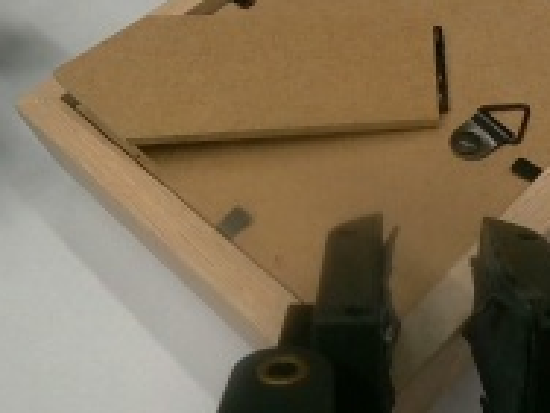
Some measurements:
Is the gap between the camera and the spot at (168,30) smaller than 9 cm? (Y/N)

N

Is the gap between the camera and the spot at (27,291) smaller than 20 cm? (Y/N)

Y

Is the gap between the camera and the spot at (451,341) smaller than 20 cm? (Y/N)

Y

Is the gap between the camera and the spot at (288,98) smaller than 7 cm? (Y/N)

N

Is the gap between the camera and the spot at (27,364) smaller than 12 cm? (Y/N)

N

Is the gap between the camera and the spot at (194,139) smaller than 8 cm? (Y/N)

N

